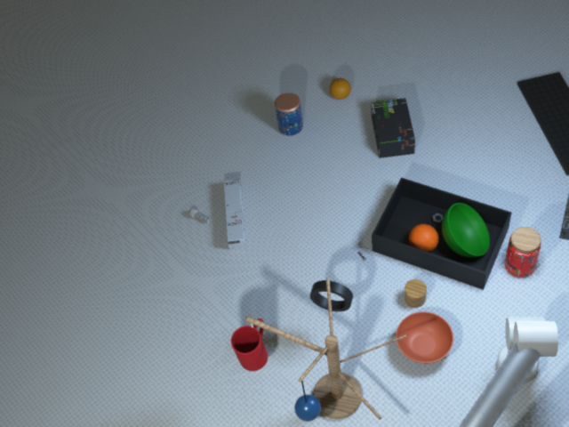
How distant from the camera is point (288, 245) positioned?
7.456ft

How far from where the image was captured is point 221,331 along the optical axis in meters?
2.143

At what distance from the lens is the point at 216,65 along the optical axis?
2696 mm

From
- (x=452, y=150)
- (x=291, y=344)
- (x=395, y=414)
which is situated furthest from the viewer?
(x=452, y=150)

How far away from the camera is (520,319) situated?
1.869 m

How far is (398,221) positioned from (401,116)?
32.6cm

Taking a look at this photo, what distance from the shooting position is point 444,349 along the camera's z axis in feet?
6.689

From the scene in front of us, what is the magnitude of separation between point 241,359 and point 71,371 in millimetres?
516

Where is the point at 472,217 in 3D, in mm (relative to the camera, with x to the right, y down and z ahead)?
(487, 10, 2224)

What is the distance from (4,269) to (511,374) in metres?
1.361

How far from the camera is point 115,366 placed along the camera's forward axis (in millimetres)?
2114

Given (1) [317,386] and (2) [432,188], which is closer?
(1) [317,386]

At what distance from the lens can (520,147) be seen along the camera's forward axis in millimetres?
2390

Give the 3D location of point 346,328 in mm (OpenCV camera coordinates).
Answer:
(152, 284, 2113)

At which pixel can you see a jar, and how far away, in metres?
[523, 252], 2.057 metres

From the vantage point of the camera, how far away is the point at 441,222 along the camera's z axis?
2261mm

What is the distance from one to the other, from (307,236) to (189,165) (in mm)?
427

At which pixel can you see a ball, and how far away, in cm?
(308, 407), 181.3 cm
